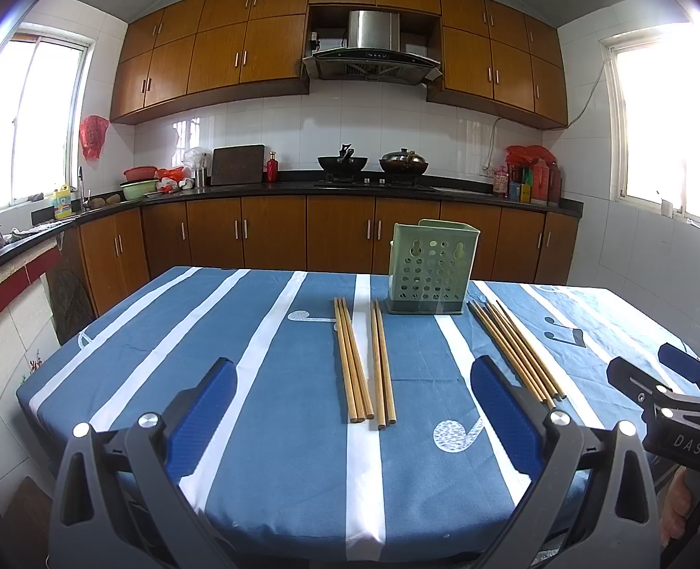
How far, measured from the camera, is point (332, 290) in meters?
0.53

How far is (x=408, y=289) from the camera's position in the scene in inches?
17.06

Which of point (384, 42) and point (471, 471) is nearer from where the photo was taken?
point (471, 471)

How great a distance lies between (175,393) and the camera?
0.24 meters

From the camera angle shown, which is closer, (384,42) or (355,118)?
(384,42)

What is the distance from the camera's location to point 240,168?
6.104 feet

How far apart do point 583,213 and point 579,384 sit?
78.17 inches

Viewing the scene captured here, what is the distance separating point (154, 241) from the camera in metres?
1.54

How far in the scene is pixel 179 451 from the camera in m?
0.06

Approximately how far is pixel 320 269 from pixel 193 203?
890 mm

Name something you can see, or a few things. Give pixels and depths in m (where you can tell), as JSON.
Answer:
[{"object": "blue striped table", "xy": [219, 350]}, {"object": "green perforated utensil holder", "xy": [428, 267], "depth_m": 0.418}]

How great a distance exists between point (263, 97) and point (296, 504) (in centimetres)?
230.6

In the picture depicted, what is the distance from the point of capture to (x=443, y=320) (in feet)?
1.42

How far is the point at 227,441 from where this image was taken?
0.671 feet

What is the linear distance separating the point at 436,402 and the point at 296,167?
6.602 ft

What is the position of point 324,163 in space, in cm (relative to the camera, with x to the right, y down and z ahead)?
(-15.9, -74.9, 163.0)

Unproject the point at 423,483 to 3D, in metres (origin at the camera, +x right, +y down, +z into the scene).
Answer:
(0.057, 0.157, 0.176)

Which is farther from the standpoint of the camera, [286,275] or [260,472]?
[286,275]
